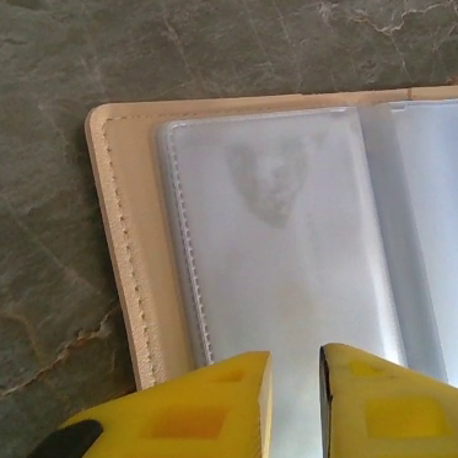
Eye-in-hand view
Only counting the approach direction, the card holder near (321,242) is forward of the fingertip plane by 3.8cm.
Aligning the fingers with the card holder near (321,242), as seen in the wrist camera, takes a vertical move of 0.6cm up.
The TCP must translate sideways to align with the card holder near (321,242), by 0.6cm to the right.
